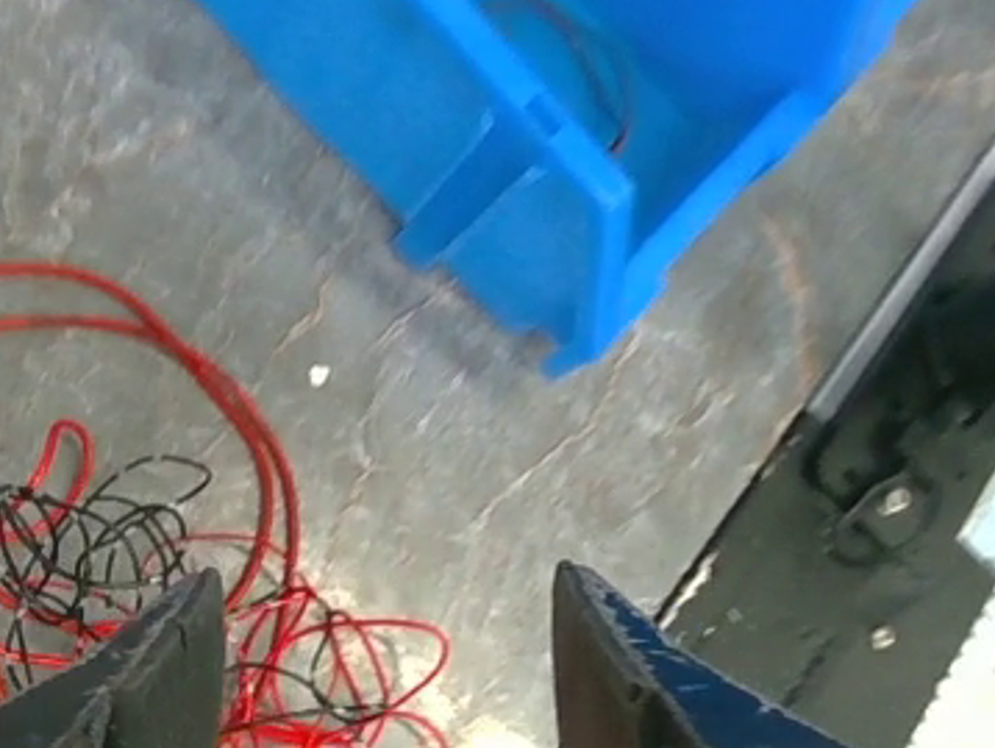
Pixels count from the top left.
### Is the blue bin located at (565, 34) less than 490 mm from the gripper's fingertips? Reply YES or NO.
YES

